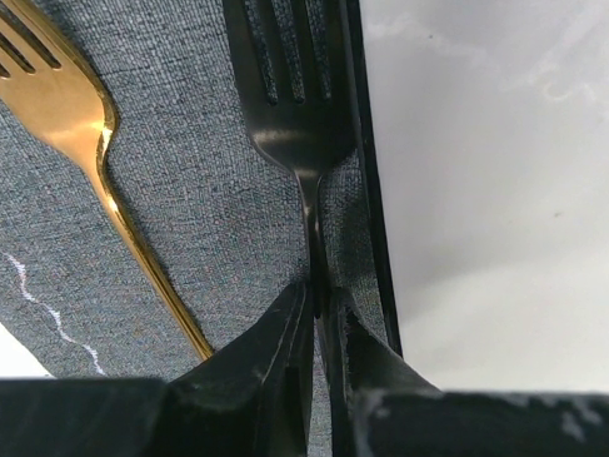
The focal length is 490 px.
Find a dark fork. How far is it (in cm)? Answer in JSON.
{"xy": [303, 134], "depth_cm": 11.3}
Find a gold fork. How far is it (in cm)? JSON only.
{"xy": [41, 78], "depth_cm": 10.5}
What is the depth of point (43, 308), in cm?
16.1
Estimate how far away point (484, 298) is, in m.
0.139
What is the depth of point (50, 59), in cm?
10.2
